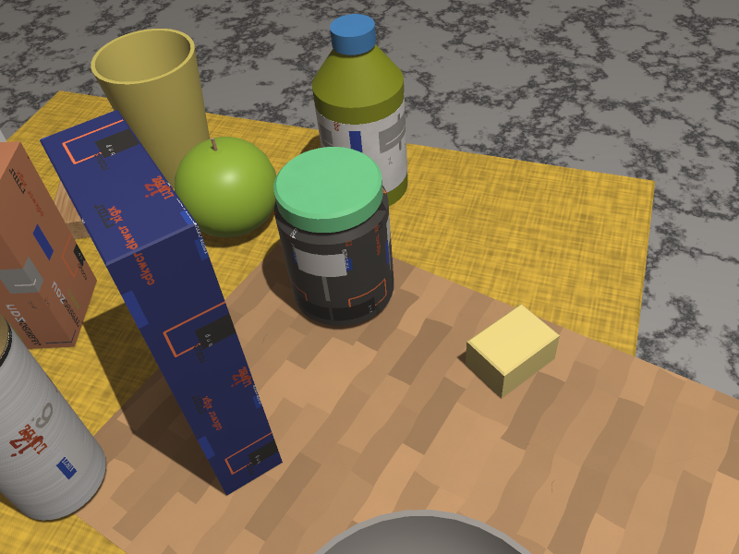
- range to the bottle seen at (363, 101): 47 centimetres
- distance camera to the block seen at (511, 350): 42 centimetres
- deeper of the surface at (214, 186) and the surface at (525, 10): the surface at (525, 10)
